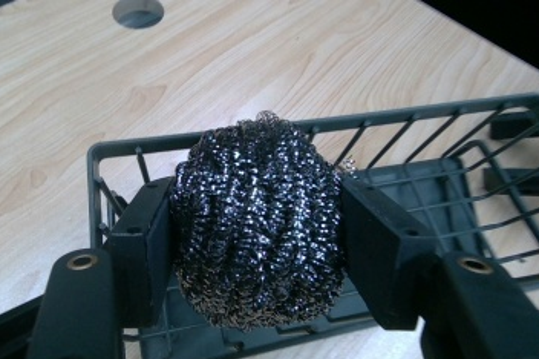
Determine the physical width of the round dark steel-wool scouring ball at pixel 256,191. A rough figure will do.
About 4 centimeters across.
So how far away from us is the round dark steel-wool scouring ball at pixel 256,191 in this picture? A rough figure will do.
Looks like 9 centimeters.
